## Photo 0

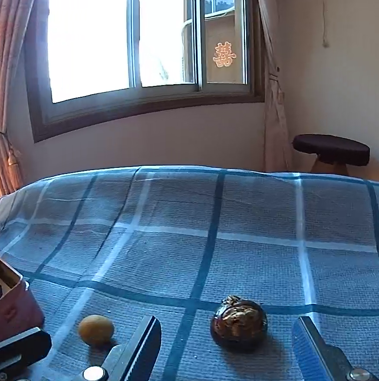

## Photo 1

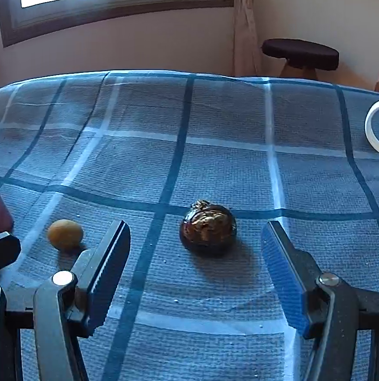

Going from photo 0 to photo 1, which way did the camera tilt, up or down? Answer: down
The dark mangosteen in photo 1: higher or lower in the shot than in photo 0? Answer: higher
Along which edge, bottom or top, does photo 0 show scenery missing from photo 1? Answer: top
